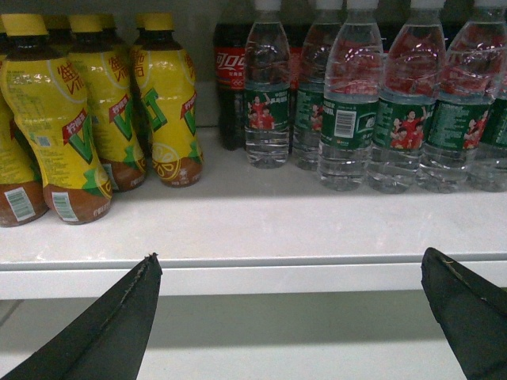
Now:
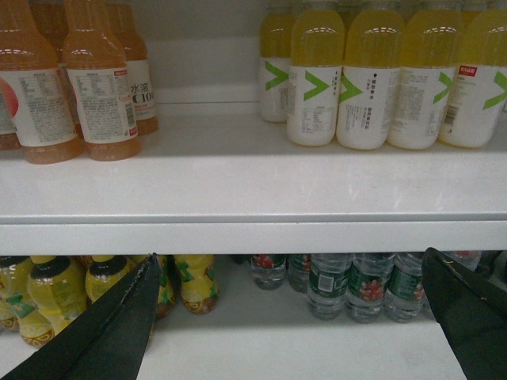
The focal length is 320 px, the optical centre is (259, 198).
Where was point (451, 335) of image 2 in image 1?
on the gripper
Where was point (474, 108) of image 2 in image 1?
out of view
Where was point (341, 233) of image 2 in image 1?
out of view
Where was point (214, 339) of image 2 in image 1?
[194, 207]
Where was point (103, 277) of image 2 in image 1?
[22, 62]
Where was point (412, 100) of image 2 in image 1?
out of view
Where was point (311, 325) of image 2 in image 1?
[324, 196]
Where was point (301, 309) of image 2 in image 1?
[310, 183]
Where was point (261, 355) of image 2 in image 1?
[256, 221]
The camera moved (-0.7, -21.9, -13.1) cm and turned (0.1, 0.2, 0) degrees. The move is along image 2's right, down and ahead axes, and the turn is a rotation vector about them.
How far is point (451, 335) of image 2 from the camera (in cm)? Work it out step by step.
In image 1: it moves with the camera, so can't triangulate
Depth by eye ≈ 8.9 cm
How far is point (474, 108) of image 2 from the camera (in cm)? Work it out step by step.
In image 1: out of view, so can't triangulate
Depth by eye ≈ 38.7 cm
